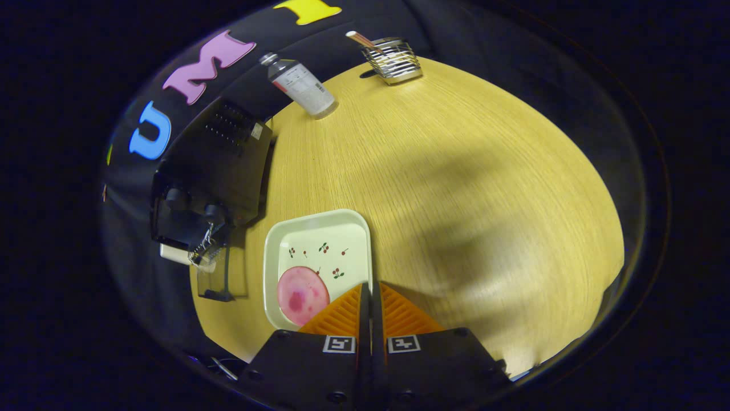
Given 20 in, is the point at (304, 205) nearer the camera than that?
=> Yes.
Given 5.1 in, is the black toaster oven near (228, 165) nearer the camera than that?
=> No.
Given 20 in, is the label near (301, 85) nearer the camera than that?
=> Yes.
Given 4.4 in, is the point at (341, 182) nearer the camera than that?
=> No.
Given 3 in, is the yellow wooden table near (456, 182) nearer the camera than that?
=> No.
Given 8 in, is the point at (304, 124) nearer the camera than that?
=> No.
